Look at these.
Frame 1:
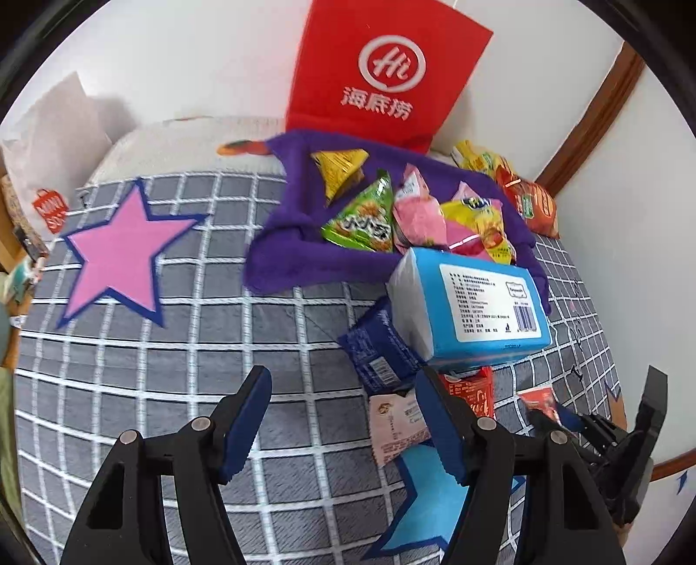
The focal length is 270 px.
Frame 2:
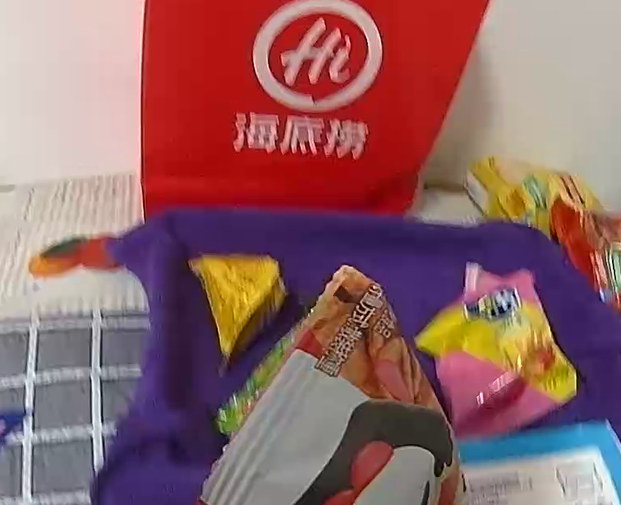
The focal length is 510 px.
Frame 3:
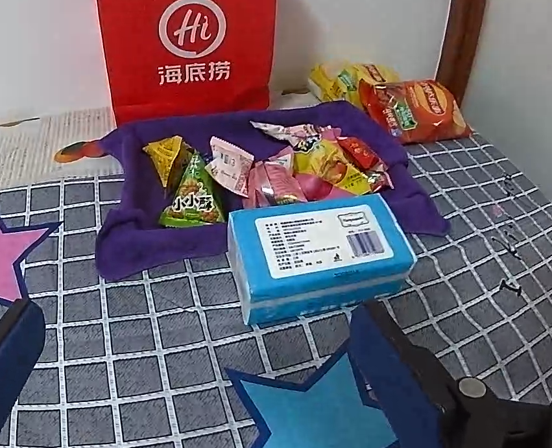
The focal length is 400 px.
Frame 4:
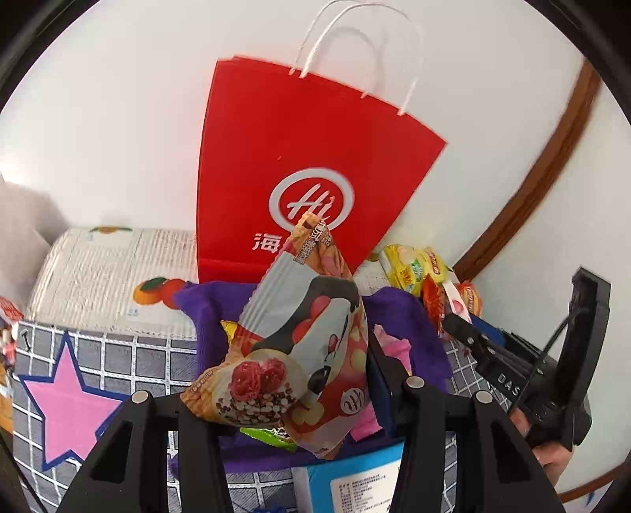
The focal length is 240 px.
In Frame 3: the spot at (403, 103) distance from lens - 56.2 cm.
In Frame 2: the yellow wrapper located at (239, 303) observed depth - 27.9 cm.
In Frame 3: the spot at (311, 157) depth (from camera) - 43.0 cm.
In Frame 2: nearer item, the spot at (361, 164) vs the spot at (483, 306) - The spot at (483, 306).
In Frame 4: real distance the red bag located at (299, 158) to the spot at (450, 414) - 20.2 cm.
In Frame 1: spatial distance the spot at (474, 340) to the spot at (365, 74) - 32.3 cm.
